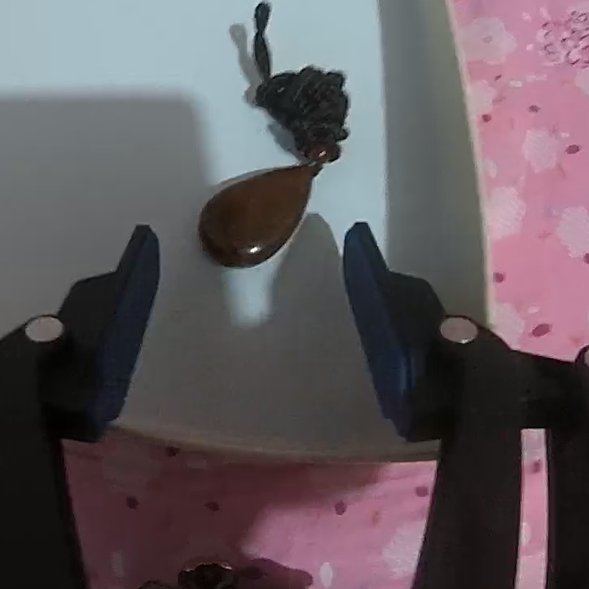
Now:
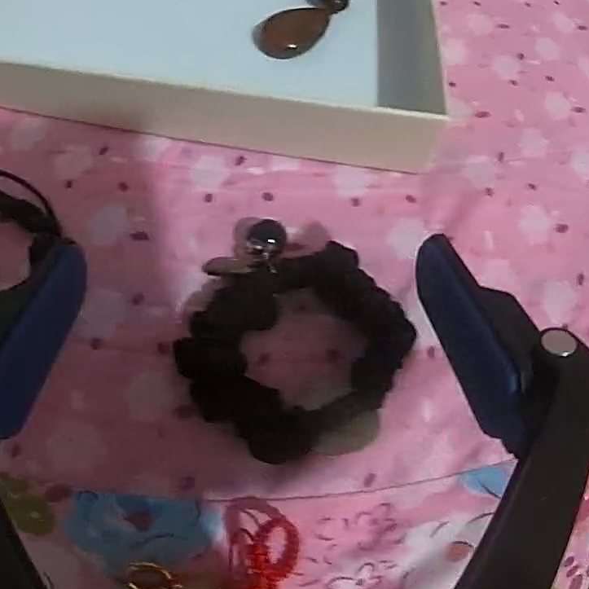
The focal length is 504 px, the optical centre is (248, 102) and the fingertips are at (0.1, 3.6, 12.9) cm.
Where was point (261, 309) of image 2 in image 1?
out of view
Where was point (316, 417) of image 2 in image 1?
out of view
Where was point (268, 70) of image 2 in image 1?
[222, 284]
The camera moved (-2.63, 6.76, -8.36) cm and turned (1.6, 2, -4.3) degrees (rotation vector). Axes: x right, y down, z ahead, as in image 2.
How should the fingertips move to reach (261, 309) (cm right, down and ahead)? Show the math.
In image 1: out of view, so can't triangulate
Depth by eye ≈ 13.3 cm
Right of the camera ≈ 0.4 cm
Down from the camera ≈ 5.8 cm
Offset = (right, down, depth) − fingertips = (0.4, 5.8, 13.3) − (0.1, 3.6, 12.9) = (0.3, 2.2, 0.4) cm
If I closed now, would that point be between the fingertips? no
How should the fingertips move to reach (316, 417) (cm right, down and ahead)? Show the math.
In image 1: out of view, so can't triangulate
Depth by eye ≈ 11.4 cm
Right of the camera ≈ 1.8 cm
Down from the camera ≈ 8.4 cm
Offset = (right, down, depth) − fingertips = (1.8, 8.4, 11.4) − (0.1, 3.6, 12.9) = (1.7, 4.8, -1.5) cm
If I closed now, would that point be between the fingertips? no
